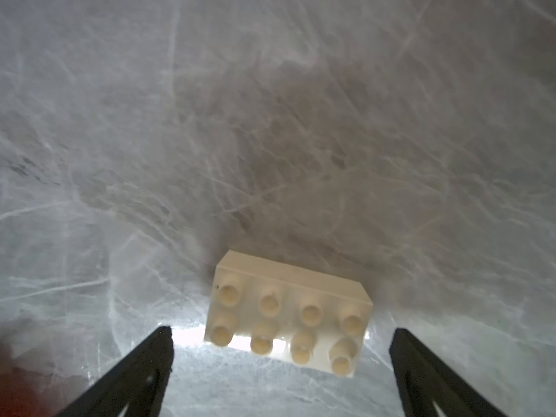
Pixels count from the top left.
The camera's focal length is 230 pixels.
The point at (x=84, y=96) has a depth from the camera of 10.6 cm.
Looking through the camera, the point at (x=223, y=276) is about 9.4 cm away.
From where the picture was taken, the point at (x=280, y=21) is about 9.8 cm away.
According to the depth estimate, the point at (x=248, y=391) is 12.2 cm from the camera.
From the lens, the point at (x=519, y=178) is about 10.1 cm away.
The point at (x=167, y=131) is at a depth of 10.6 cm.
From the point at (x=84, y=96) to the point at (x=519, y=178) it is 19.6 cm.
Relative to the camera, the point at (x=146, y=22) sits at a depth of 10.1 cm.
